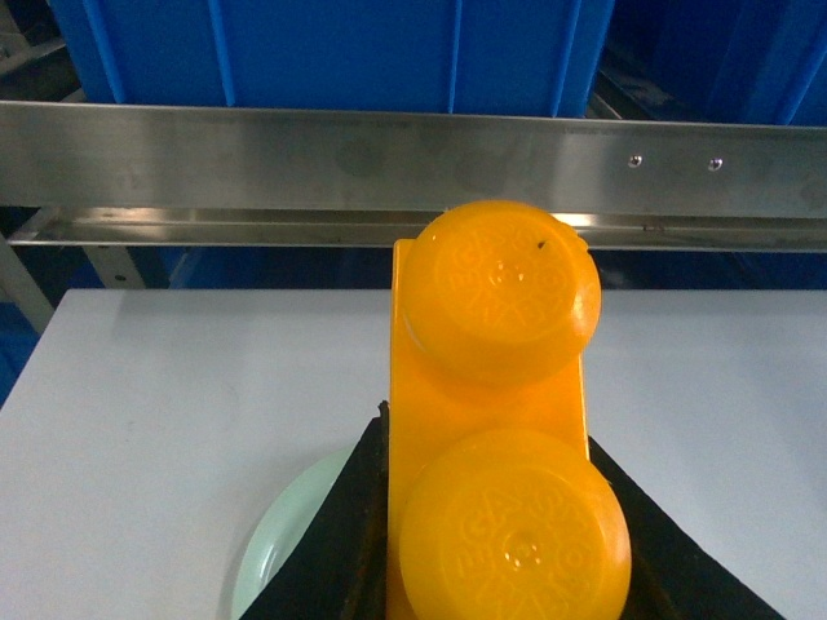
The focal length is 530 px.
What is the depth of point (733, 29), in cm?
33.8
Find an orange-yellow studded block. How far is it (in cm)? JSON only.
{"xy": [496, 375], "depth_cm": 6.8}
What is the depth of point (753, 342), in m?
0.457
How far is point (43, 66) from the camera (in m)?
0.367
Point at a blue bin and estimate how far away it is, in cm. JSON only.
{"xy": [337, 52], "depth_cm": 29.6}
